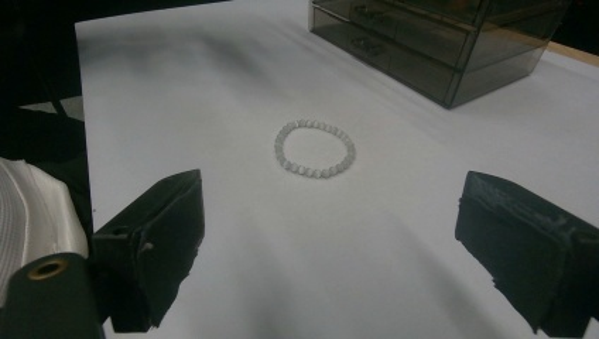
Camera-to-surface at (204, 122) range? Report lengths in metres. Use a full sentence.
=> From where the picture was taken, the surface at (204, 122) is about 0.264 meters away.
If you measured straight from the surface at (218, 115) to the surface at (204, 122) with a ruler, what would you get? Report lengths in metres. Reply in plain English.
=> Straight-line distance, the surface at (218, 115) to the surface at (204, 122): 0.015 meters.
Now find how far the surface at (348, 163) is from the surface at (317, 112). Report lengths in metres. Use a full sentence.
=> The surface at (317, 112) and the surface at (348, 163) sit about 0.070 meters from each other.
How much more remote from the camera is the surface at (218, 115) than the surface at (348, 163)? Report lengths in metres. Use a full sentence.
=> The depth of the surface at (218, 115) exceeds that of the surface at (348, 163) by 0.049 meters.
Distance of the surface at (317, 112) from the lens? Report lengths in metres. Use a full sentence.
=> The range from the camera to the surface at (317, 112) is 0.272 meters.
How much distance separates the camera from the surface at (503, 37)? Report lengths in metres. Tell me briefly.
=> The surface at (503, 37) is at a depth of 0.254 meters.
